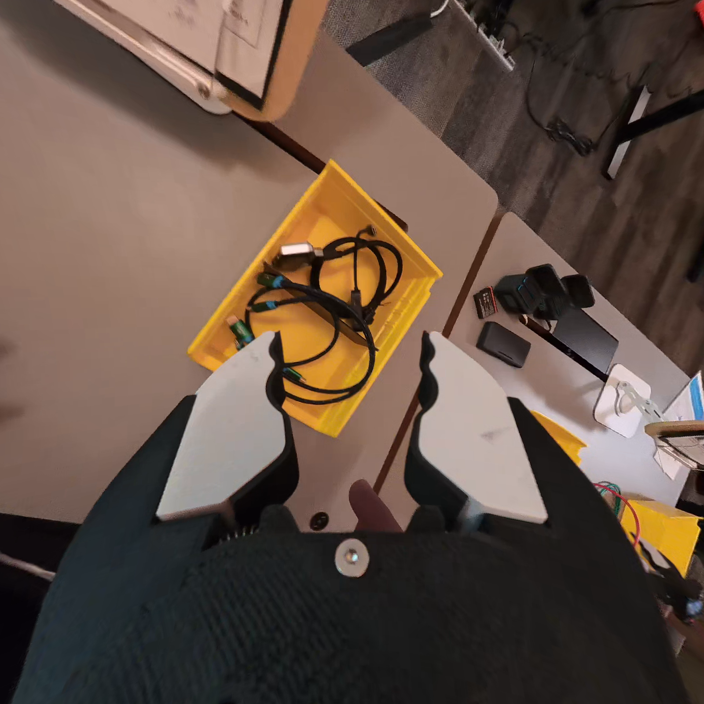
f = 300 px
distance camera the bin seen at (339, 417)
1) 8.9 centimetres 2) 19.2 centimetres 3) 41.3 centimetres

3

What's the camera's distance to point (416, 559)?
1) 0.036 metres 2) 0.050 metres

2

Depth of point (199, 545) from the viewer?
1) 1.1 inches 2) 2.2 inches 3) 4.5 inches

2

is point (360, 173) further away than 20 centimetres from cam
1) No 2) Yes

2

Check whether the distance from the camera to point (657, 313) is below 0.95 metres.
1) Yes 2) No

2

